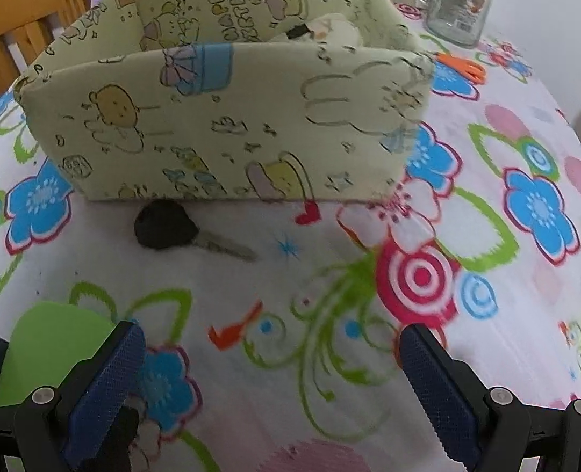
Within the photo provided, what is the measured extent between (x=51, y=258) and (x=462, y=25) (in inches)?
18.61

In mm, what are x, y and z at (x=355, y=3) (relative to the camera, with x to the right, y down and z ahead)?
(51, -174, 200)

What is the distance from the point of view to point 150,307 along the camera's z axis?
0.156 meters

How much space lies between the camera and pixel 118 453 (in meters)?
0.089

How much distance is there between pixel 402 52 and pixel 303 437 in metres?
0.166

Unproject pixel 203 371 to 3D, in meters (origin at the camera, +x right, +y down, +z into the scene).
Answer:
(-0.040, 0.063, 0.141)

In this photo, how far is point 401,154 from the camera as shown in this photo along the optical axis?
0.501 feet

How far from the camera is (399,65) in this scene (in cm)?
11.1

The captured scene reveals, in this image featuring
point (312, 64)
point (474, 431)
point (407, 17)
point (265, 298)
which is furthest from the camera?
point (407, 17)

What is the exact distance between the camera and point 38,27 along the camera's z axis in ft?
1.367

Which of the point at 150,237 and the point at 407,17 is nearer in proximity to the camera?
the point at 150,237

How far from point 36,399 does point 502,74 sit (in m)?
0.468

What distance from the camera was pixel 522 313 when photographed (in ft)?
0.513

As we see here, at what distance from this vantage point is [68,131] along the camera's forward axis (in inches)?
5.16

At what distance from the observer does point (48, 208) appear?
0.188 m

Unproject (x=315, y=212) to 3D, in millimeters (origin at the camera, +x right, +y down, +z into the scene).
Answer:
(15, -14, 189)

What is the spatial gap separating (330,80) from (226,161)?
66mm

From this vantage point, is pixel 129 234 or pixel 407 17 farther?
pixel 407 17

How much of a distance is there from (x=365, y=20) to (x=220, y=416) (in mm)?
246

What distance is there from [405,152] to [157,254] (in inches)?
5.56

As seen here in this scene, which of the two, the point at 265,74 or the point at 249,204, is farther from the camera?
the point at 249,204

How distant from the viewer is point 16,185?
199 mm

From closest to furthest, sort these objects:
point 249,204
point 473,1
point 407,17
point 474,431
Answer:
1. point 474,431
2. point 249,204
3. point 473,1
4. point 407,17
